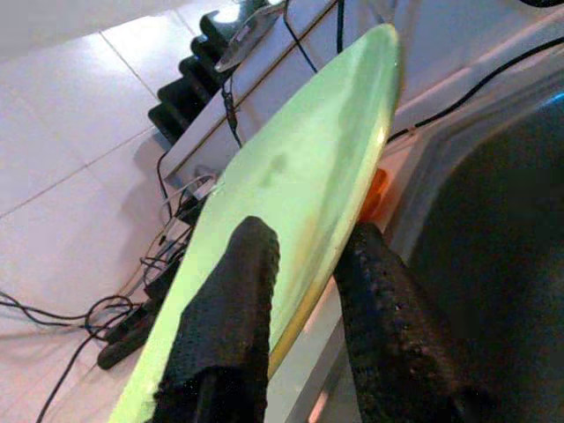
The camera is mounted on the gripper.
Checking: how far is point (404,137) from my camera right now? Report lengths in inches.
about 19.1 in
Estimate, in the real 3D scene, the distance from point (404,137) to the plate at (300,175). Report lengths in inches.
about 13.2 in
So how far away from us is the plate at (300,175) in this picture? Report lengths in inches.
about 7.9 in
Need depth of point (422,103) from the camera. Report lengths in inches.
about 18.4 in
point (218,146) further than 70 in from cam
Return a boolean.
false
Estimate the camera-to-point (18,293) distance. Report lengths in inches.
about 26.2 in
